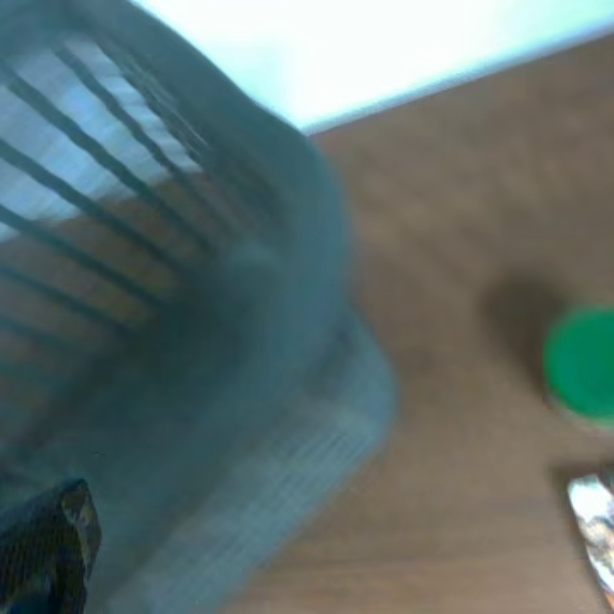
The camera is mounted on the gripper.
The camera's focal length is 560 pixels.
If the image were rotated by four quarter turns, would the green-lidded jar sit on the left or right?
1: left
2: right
2

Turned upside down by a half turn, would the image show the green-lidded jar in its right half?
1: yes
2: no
2

